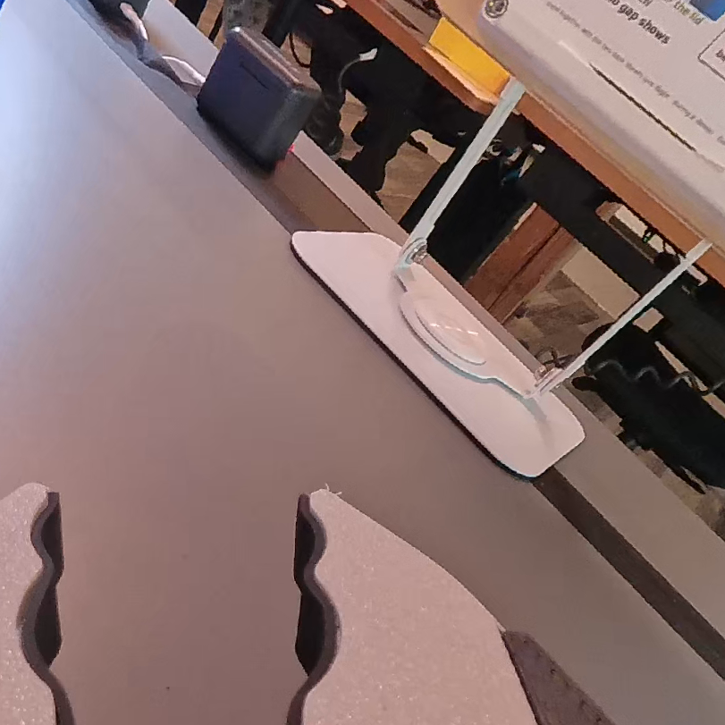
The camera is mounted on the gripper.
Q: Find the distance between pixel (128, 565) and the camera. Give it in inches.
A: 8.7 inches
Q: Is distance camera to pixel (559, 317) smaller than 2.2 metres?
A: Nope
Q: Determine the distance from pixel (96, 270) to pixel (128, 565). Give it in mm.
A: 176 millimetres
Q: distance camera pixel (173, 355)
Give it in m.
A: 0.333 metres
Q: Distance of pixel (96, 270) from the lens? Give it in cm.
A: 34.6 centimetres
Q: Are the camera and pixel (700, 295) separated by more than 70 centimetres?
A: Yep
